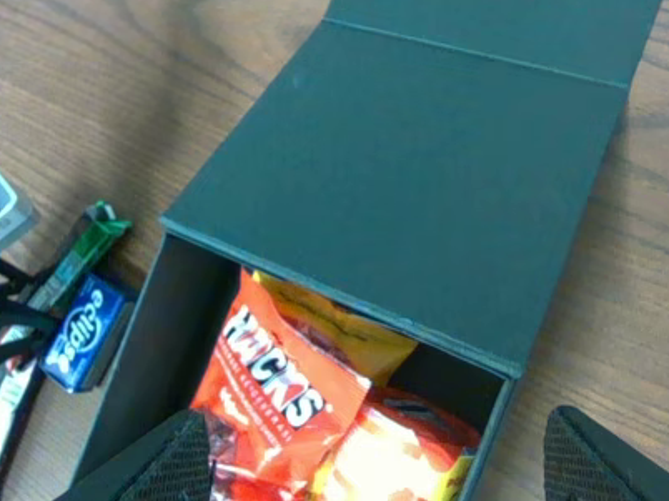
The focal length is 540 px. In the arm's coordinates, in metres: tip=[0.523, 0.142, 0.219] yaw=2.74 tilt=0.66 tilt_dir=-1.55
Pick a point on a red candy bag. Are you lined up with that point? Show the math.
Red candy bag: at (280, 396)
Going straight down, the gripper lands at: (489, 375)
Error right in the picture ≈ -0.098 m
Error up in the picture ≈ -0.010 m
Picture right, in the arm's axes = (cos(yaw), sin(yaw)) = (cos(2.74), sin(2.74)) = (-0.920, 0.391)
Picture up, in the arm's axes = (-sin(yaw), cos(yaw)) = (-0.391, -0.920)
Move = error right * picture right + error up * picture up = -0.098 * (-0.920, 0.391) + (-0.010) * (-0.391, -0.920) = (0.094, -0.029) m
Target = tip + move = (0.523, 0.142) + (0.094, -0.029) = (0.617, 0.113) m
Length of the move = sqrt(0.094^2 + (-0.029)^2) = 0.098 m
Lined up (within 0.02 m)? 0.098 >= 0.02, so no
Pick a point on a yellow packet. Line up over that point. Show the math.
Yellow packet: at (338, 330)
Going straight down, the gripper lands at: (489, 375)
Error right in the picture ≈ -0.082 m
Error up in the picture ≈ 0.024 m
Picture right, in the arm's axes = (cos(yaw), sin(yaw)) = (cos(2.74), sin(2.74)) = (-0.920, 0.391)
Picture up, in the arm's axes = (-sin(yaw), cos(yaw)) = (-0.391, -0.920)
Move = error right * picture right + error up * picture up = -0.082 * (-0.920, 0.391) + 0.024 * (-0.391, -0.920) = (0.066, -0.054) m
Target = tip + move = (0.523, 0.142) + (0.066, -0.054) = (0.589, 0.088) m
Length of the move = sqrt(0.066^2 + (-0.054)^2) = 0.085 m
Already lined up (within 0.02 m)? 0.085 >= 0.02, so no
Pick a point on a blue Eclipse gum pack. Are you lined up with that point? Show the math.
Blue Eclipse gum pack: at (77, 360)
Going straight down, the gripper lands at: (489, 375)
Error right in the picture ≈ -0.275 m
Error up in the picture ≈ 0.003 m
Picture right, in the arm's axes = (cos(yaw), sin(yaw)) = (cos(2.74), sin(2.74)) = (-0.920, 0.391)
Picture up, in the arm's axes = (-sin(yaw), cos(yaw)) = (-0.391, -0.920)
Move = error right * picture right + error up * picture up = -0.275 * (-0.920, 0.391) + 0.003 * (-0.391, -0.920) = (0.252, -0.110) m
Target = tip + move = (0.523, 0.142) + (0.252, -0.110) = (0.775, 0.032) m
Length of the move = sqrt(0.252^2 + (-0.110)^2) = 0.275 m
Lined up (within 0.02 m)? 0.275 >= 0.02, so no
